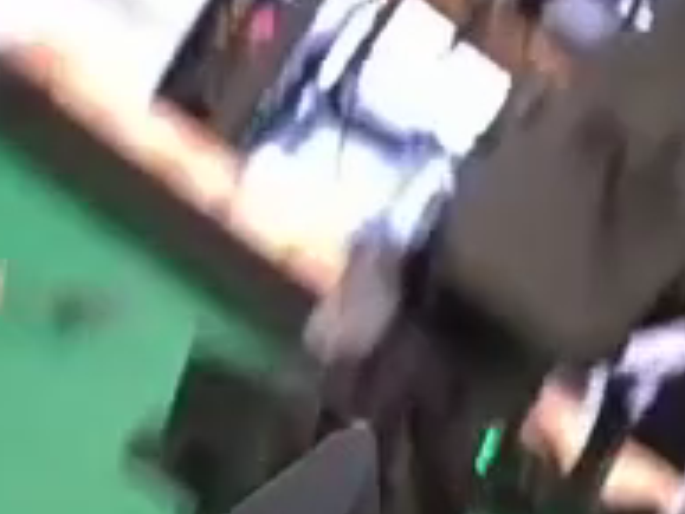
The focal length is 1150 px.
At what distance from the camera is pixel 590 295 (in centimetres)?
32.3

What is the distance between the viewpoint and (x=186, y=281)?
2.392 ft

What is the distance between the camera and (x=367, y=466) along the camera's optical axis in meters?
0.099

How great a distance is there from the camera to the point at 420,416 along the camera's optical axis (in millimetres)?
328

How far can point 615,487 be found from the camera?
0.748 meters

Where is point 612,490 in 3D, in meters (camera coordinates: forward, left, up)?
(0.743, -0.178, -0.155)

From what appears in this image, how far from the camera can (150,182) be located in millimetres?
782

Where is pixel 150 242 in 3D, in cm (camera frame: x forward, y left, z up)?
(73.6, 11.8, 0.8)

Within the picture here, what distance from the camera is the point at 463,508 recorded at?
0.342 metres

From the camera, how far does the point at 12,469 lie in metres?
0.523

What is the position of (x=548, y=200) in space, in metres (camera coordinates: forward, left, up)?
(0.321, -0.058, 0.016)

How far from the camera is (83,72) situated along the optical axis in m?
0.881

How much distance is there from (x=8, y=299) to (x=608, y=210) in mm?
392

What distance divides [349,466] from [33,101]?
0.722 meters
